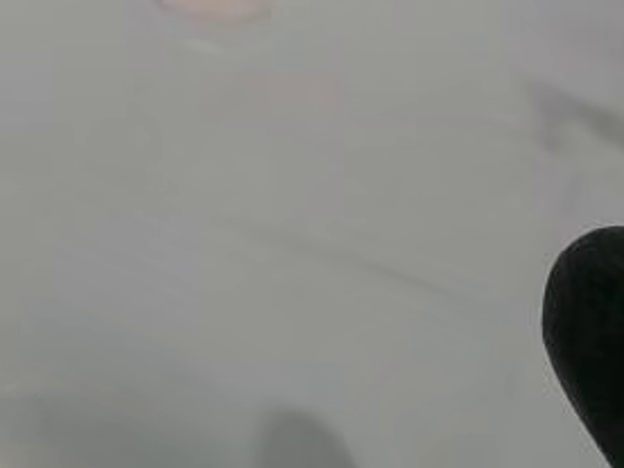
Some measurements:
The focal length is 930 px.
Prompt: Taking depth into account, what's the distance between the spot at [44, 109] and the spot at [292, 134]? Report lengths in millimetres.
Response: 75 mm.

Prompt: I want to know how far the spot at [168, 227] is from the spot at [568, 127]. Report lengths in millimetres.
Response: 174 mm.

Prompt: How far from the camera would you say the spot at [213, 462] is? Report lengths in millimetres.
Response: 158 mm.

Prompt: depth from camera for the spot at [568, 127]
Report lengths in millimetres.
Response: 335 mm.

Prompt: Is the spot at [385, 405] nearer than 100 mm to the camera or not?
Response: No.

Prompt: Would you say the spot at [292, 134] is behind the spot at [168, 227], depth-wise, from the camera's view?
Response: Yes.

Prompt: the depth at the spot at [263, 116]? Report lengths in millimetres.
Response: 289 mm.

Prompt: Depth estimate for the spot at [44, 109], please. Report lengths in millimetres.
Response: 259 mm.

